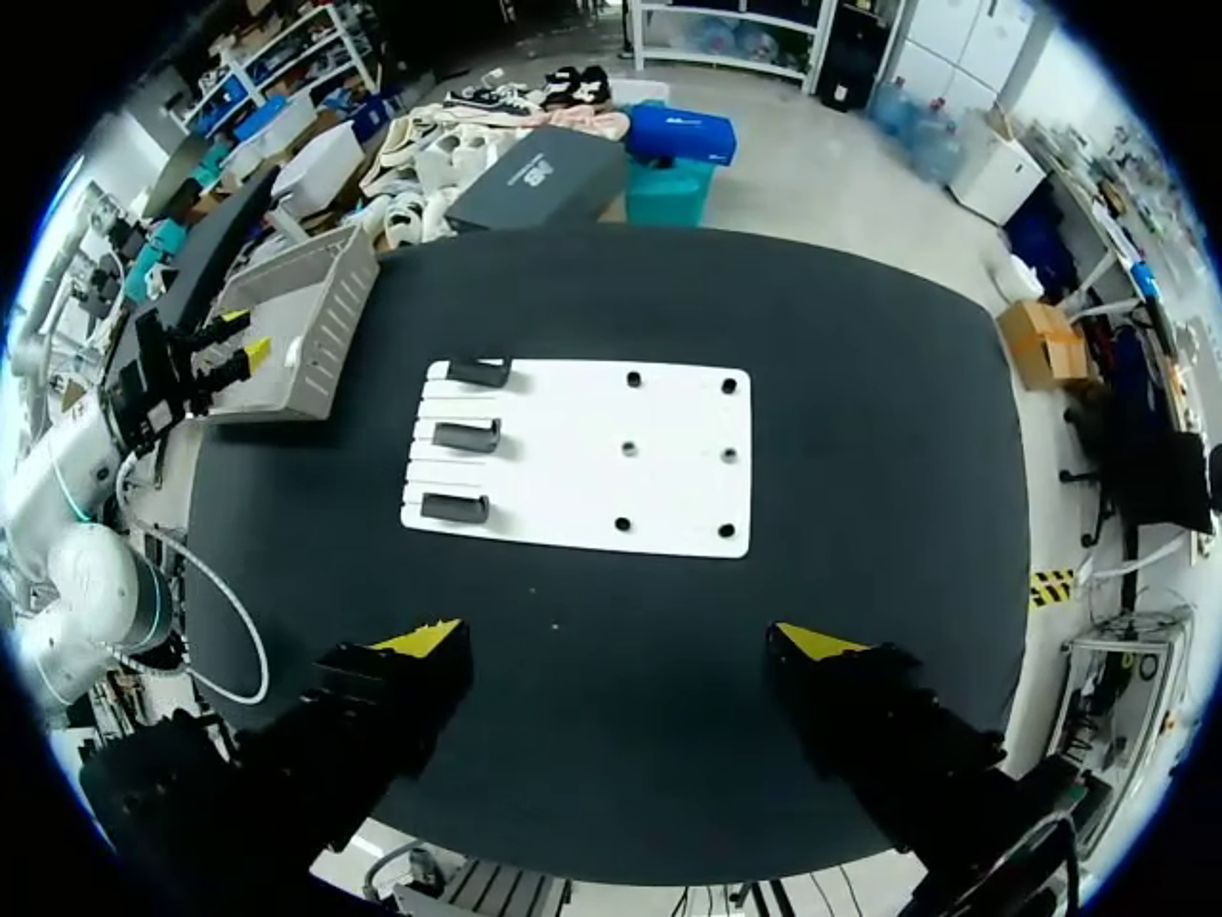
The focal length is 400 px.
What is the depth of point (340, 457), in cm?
35.1
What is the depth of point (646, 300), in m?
0.360
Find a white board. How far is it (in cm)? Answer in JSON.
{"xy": [596, 453], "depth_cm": 32.5}
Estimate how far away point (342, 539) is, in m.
0.334
